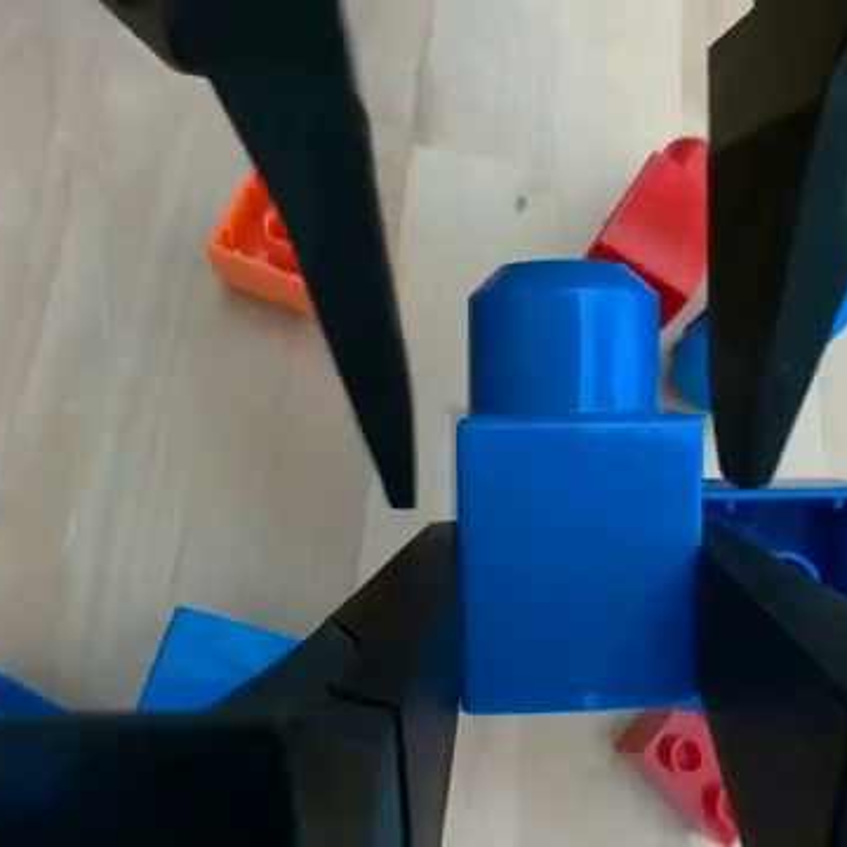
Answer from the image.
1. With one ping from a sonar on the camera, would it pick up the echo off the red block seen at 652,236 after the one off the blue one-stud block seen at 579,467?
yes
2. Would a gripper nudging the red block seen at 652,236 straight to the image's vertical midline push it left or right?
left
3. If the two were slid sideways, each keeping its distance from the camera, until they overlapped in the picture, which of the blue one-stud block seen at 579,467 or the red block seen at 652,236 would be on top?
the blue one-stud block
